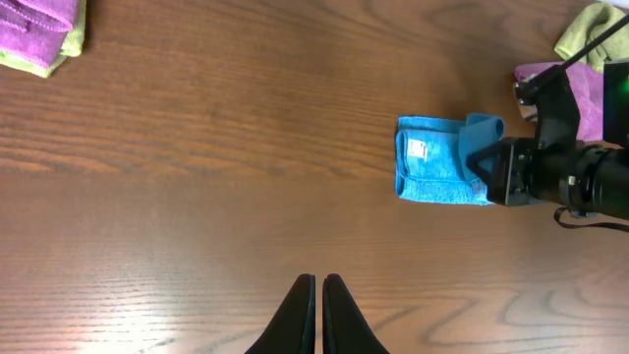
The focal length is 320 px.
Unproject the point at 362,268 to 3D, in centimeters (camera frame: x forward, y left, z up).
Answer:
(42.0, -6.0, -12.0)

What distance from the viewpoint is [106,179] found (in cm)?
33.5

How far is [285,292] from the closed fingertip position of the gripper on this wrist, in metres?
0.311

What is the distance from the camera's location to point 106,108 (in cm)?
33.9

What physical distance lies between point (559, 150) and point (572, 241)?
14.20 inches

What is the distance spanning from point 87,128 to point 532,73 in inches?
24.64

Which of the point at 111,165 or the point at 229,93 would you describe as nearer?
the point at 111,165

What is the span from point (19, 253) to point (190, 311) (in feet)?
0.567

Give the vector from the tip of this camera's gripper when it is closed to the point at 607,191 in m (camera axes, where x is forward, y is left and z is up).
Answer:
(0.150, -0.227, 0.023)

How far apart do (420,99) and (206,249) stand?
35.4cm

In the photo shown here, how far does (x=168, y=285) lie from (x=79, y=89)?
229mm

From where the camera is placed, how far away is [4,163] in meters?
0.309

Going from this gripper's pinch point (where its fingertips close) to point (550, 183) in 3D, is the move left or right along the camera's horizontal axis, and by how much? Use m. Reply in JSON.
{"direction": "right", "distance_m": 0.213}

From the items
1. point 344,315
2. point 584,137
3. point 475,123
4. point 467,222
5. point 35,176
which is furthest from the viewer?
point 584,137

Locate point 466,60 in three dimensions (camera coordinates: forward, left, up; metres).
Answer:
(0.499, -0.236, 0.184)

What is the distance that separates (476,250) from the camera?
479mm

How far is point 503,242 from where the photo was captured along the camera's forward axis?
49.7 cm

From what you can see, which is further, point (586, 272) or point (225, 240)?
point (586, 272)

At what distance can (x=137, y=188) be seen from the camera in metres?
0.344

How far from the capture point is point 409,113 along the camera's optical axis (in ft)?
1.504

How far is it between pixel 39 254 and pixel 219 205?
17.7cm

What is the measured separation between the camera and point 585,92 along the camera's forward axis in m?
0.520

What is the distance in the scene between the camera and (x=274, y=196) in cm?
39.0

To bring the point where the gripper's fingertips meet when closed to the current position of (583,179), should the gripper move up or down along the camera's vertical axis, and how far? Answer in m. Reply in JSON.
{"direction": "up", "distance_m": 0.032}

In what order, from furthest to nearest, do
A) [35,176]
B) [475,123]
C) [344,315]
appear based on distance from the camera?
[475,123] → [35,176] → [344,315]

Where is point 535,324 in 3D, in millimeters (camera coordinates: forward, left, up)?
(506, -351, -236)
